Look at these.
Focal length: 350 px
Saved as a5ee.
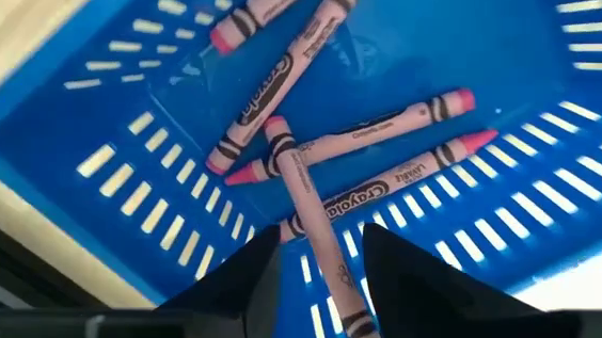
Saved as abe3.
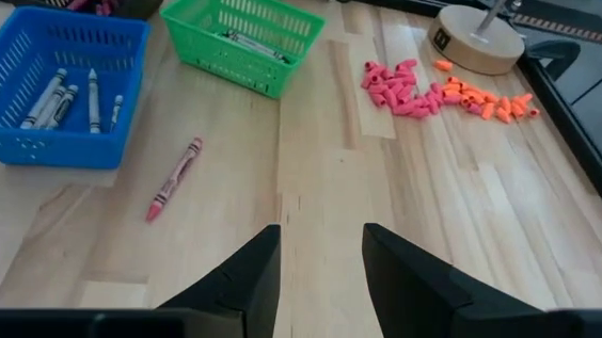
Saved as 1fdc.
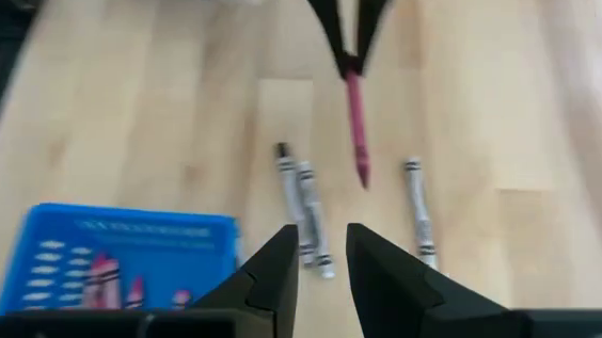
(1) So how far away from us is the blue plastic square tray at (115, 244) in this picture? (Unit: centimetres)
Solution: About 22.2 centimeters.
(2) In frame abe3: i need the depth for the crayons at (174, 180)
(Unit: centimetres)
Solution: About 29.2 centimeters.
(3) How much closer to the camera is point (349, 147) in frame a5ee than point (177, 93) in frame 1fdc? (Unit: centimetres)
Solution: 14.9 centimeters.
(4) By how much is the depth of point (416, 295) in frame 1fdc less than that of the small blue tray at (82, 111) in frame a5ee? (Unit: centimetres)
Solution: 2.5 centimeters.
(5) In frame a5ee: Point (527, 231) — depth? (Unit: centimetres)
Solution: About 10.3 centimeters.
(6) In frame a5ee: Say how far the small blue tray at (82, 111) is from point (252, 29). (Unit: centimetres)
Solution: About 5.3 centimeters.
